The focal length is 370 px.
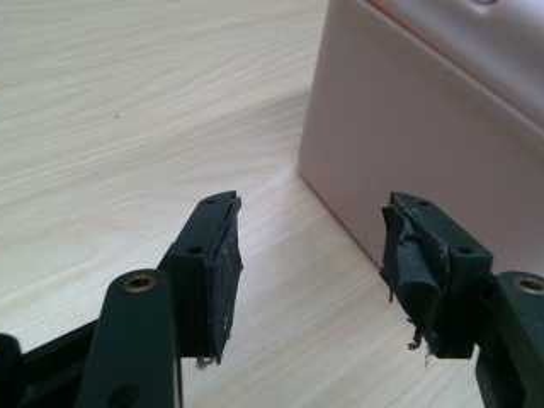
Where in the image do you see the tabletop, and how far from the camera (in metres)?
(94,128), 0.266 metres

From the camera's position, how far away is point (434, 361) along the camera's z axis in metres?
0.190

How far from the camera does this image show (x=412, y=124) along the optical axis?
0.151 metres

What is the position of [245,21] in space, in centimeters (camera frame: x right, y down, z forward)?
(-2.7, -18.8, 37.9)

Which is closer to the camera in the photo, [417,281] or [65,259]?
[417,281]

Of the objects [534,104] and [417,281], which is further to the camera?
[534,104]

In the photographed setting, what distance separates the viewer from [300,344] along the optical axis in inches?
7.43

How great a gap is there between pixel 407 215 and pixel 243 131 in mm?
200

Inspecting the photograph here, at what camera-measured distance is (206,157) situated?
260mm

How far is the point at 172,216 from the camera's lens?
0.228 m

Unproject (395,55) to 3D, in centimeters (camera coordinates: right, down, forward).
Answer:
(4.9, -5.9, 14.4)

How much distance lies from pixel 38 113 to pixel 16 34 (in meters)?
0.111

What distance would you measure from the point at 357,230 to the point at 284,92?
0.151m

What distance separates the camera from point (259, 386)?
6.90 inches

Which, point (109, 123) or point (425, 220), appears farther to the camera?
point (109, 123)

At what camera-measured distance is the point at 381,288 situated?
8.31 inches

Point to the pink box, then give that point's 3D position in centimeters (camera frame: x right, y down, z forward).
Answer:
(468, 138), at (7.1, -2.4, 13.0)

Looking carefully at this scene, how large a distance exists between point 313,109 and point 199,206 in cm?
13.1

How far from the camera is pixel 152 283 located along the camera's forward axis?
71mm
